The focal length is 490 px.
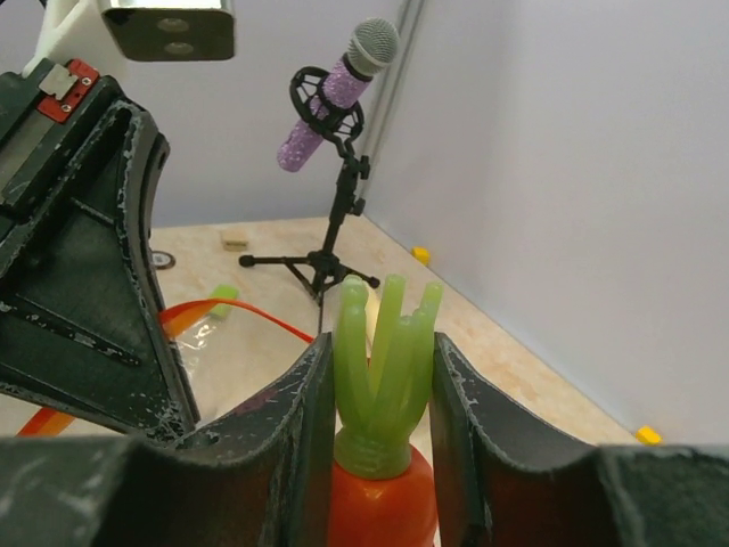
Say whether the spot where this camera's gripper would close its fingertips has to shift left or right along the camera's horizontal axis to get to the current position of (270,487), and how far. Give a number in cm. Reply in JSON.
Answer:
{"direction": "left", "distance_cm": 1.8}

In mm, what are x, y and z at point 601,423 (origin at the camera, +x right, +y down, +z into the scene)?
(307, 194, 611)

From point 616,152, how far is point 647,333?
0.774 ft

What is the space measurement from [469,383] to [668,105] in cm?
60.4

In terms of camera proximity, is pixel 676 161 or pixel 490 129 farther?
pixel 490 129

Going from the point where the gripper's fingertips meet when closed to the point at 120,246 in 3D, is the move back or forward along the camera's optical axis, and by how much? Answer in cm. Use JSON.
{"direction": "forward", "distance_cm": 2.5}

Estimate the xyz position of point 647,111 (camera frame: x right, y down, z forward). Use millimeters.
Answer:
(342, -196, 570)

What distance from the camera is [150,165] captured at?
0.19 meters

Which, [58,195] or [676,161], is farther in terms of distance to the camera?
[676,161]

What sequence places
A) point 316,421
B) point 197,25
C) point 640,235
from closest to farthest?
point 316,421
point 197,25
point 640,235

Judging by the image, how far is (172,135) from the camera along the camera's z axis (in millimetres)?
705

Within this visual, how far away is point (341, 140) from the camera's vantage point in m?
0.57

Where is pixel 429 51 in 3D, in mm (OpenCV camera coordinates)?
(109, -365, 807)

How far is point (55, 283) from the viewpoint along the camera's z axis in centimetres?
17.0

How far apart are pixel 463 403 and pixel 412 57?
84.2cm

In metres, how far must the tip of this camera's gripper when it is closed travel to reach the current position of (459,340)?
0.55

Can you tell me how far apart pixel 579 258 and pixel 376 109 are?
448 mm

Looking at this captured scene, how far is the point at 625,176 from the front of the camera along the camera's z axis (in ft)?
1.97

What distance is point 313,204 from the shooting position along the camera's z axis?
3.085ft

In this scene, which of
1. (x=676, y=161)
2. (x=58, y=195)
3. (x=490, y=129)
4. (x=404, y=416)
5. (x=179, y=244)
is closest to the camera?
(x=404, y=416)

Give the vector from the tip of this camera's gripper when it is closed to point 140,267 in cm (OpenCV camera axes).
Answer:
(-8.6, -2.4, 3.3)

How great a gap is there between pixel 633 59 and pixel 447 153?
311mm

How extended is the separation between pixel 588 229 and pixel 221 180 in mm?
554

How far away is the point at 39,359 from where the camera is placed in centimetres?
17.0

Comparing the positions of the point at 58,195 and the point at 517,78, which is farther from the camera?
the point at 517,78

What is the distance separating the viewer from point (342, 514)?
11.8cm

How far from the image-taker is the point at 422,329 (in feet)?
0.43
